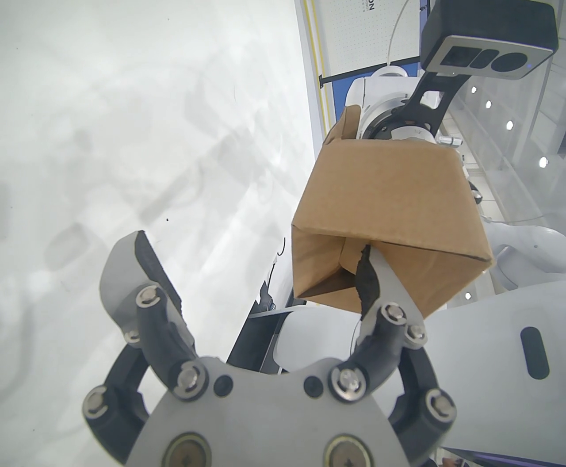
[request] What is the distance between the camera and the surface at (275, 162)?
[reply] 0.423 m
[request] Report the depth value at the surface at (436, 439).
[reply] 0.053 m
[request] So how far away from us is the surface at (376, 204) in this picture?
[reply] 0.099 m
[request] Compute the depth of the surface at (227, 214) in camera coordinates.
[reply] 0.298 m
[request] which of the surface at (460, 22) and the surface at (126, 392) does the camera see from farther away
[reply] The surface at (460, 22)
